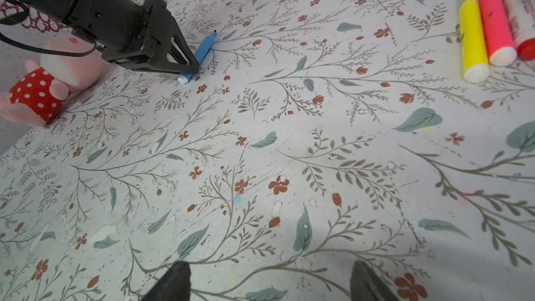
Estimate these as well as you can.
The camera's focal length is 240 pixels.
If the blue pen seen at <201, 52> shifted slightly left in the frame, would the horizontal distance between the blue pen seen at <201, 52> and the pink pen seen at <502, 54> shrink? no
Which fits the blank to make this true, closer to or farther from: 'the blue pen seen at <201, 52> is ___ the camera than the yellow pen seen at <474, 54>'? farther from
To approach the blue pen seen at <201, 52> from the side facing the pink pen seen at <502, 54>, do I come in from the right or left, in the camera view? right
